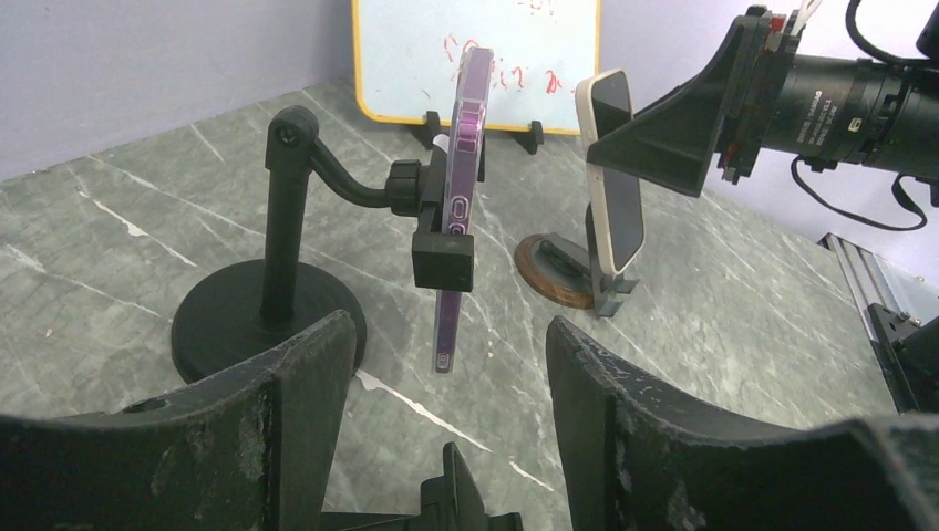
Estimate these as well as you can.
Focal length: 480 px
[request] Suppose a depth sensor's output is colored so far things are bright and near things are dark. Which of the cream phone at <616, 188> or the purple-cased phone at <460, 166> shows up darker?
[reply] The purple-cased phone.
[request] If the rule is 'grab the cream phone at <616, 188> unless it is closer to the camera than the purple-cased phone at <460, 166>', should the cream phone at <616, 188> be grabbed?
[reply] Yes.
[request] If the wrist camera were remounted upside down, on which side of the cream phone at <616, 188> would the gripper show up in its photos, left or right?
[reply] Right.
